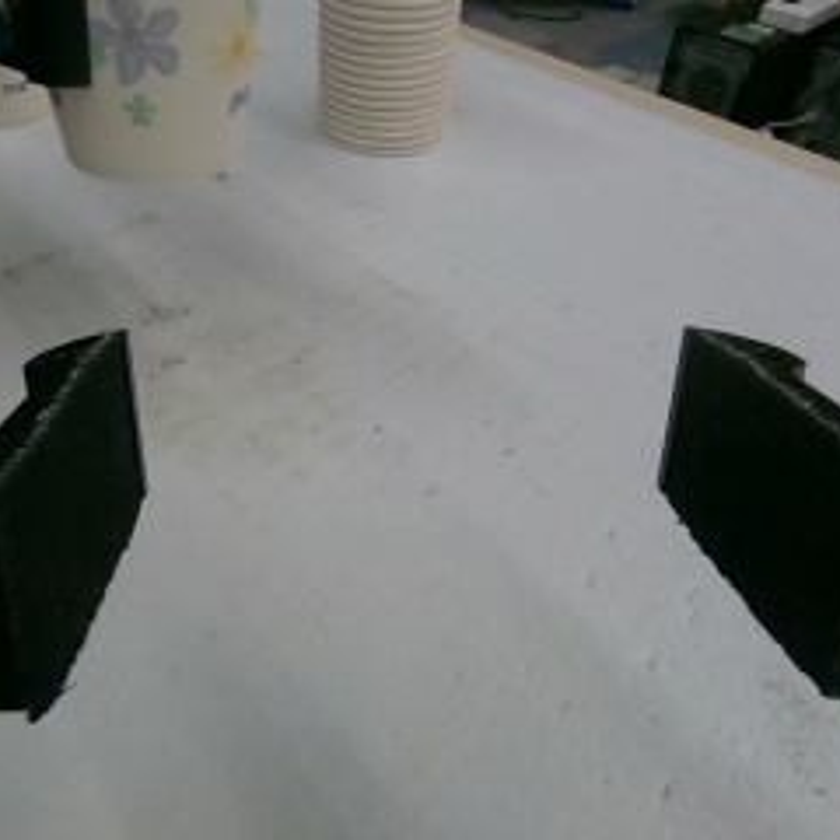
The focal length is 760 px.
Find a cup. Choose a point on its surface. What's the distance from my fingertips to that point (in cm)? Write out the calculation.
Where the fingertips would meet: pixel (402, 463), depth ≈ 11.2 cm
Cup: pixel (155, 120), depth ≈ 20.2 cm
Ahead = object depth − fingertip depth = 20.2 − 11.2 = 9.0 cm
Right of the fingertips ≈ -5.8 cm
Down from the fingertips ≈ -8.6 cm
Total distance = √(ahead² + right² + down²) = √(9.0² + (-5.8)² + (-8.6)²) = 13.7 cm
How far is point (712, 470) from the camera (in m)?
0.098
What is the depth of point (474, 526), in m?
0.234
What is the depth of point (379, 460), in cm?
25.2
